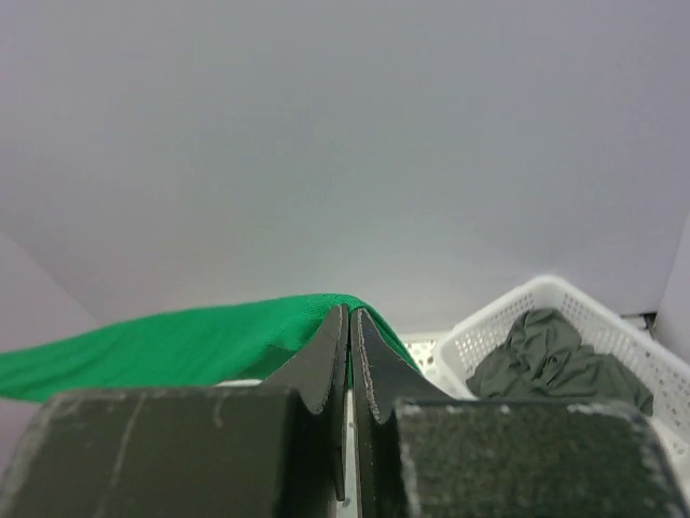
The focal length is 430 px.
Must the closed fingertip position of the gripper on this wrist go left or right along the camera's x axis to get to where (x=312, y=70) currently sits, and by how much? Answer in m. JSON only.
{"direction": "left", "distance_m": 0.052}

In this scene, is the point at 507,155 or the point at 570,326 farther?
the point at 570,326

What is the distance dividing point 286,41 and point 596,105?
396 mm

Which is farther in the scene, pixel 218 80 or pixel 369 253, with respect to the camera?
pixel 369 253

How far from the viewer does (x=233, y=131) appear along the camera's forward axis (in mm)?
618

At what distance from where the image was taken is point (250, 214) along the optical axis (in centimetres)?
72.4

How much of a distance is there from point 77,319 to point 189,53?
730 millimetres

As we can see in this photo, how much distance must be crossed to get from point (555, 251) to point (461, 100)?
309mm

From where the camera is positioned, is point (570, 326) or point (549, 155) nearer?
point (549, 155)

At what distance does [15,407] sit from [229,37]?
0.82 meters

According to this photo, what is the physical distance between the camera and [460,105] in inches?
21.60

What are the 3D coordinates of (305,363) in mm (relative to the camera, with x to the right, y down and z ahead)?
(-11, 21, 94)

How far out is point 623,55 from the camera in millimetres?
483

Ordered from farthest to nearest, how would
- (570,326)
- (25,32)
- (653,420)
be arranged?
(570,326) > (653,420) > (25,32)

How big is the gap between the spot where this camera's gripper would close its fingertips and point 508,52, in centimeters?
47.9

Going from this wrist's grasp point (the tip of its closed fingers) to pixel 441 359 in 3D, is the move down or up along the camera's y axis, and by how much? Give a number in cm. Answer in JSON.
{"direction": "down", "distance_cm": 13.3}

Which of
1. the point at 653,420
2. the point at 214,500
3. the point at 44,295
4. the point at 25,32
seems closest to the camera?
the point at 214,500

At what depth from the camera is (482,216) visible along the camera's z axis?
2.181 feet

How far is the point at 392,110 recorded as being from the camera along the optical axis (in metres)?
0.57

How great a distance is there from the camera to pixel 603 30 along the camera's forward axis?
46.9cm

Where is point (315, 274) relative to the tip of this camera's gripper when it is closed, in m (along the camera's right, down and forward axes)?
(-0.071, -0.001, 0.656)

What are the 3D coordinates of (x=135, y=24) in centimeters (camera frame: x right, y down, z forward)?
(-27.7, -30.6, 53.1)

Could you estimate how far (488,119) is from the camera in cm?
55.6

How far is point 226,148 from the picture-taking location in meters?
0.64

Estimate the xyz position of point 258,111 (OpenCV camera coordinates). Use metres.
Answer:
(-0.134, -0.216, 0.592)

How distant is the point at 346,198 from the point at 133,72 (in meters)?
0.35

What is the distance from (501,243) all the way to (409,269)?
165mm
